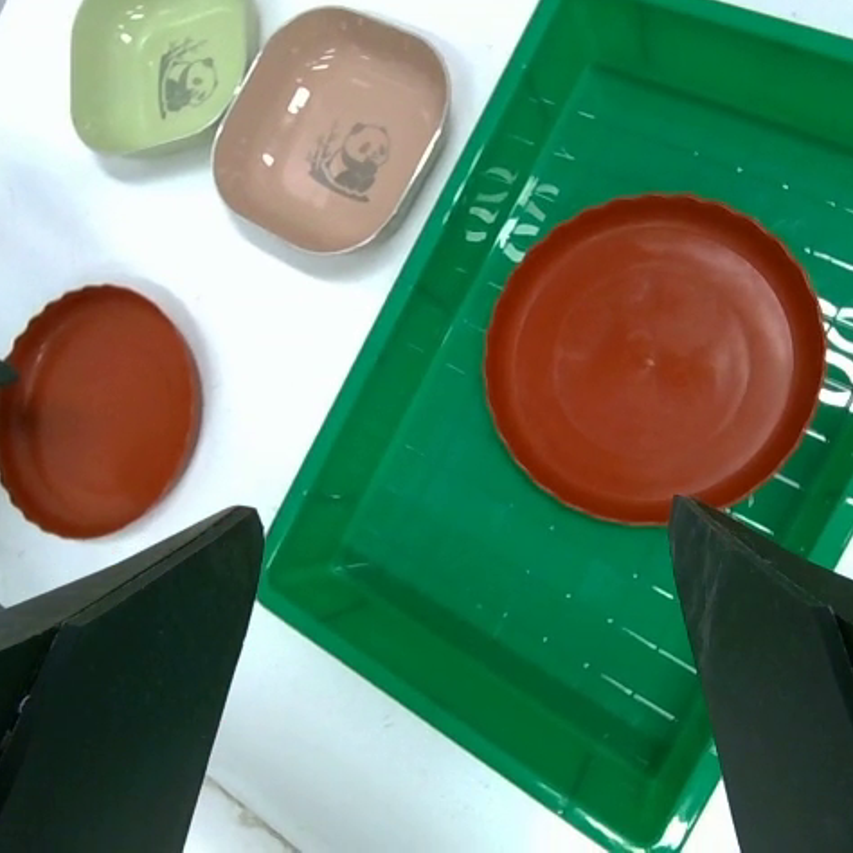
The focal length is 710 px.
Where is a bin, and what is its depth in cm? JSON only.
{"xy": [502, 583], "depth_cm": 39.2}
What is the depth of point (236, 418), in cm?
45.9
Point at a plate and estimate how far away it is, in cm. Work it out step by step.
Position in the image: (652, 359)
Endpoints: (488, 404), (817, 312)
Span in pixels = √((817 − 488)² + (404 − 312)²) = 342 px
Real span ≈ 17.1 cm
Distance = focal length × real span / span in pixels = 710 × 17.1 / 342 = 35.5 cm
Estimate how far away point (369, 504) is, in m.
0.421
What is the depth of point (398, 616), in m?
0.405
